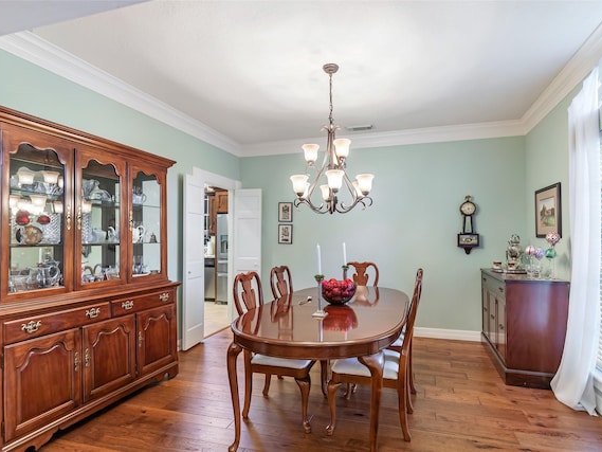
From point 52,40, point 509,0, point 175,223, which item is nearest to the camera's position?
point 509,0

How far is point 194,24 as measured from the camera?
2342 millimetres

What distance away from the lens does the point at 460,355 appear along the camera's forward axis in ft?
13.0

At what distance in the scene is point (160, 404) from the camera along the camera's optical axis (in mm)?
2757

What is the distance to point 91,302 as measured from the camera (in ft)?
8.18

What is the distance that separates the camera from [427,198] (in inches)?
186

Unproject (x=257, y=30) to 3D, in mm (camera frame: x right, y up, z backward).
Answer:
(-289, 1301, -2413)

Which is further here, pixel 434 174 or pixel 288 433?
pixel 434 174

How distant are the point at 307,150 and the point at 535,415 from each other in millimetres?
2570

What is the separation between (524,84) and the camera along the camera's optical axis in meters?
3.33

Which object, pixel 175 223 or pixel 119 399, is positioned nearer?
pixel 119 399

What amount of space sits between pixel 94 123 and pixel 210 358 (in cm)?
254

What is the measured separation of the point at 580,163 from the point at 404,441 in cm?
233

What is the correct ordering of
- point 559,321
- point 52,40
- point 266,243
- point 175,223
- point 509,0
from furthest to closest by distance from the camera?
point 266,243 → point 175,223 → point 559,321 → point 52,40 → point 509,0

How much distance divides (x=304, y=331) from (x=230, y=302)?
3.54m

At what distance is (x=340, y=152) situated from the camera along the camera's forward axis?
2907 mm

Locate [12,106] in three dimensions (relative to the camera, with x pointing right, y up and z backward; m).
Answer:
(-1.96, 0.81, -2.43)

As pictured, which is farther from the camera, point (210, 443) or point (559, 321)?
point (559, 321)

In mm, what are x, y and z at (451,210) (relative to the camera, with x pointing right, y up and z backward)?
(1899, 201, -4643)

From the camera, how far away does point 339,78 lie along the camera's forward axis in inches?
125

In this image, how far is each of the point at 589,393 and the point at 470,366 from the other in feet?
3.39

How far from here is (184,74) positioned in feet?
10.0

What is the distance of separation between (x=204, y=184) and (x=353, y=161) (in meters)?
2.01
